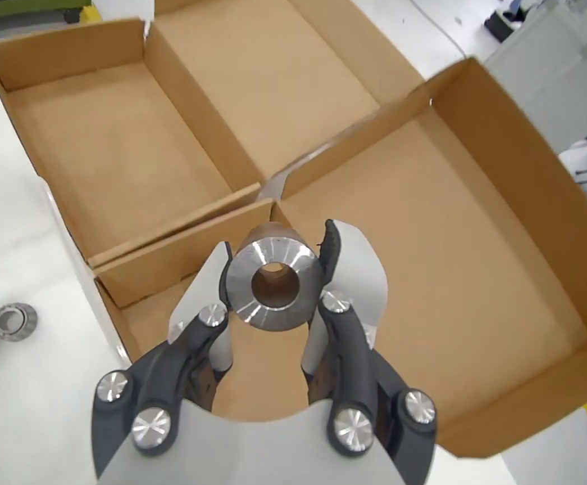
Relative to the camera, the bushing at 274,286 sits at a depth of 11.8 centimetres.
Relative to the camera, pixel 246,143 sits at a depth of 33.3 centimetres.
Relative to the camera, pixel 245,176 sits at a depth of 34.5 centimetres.
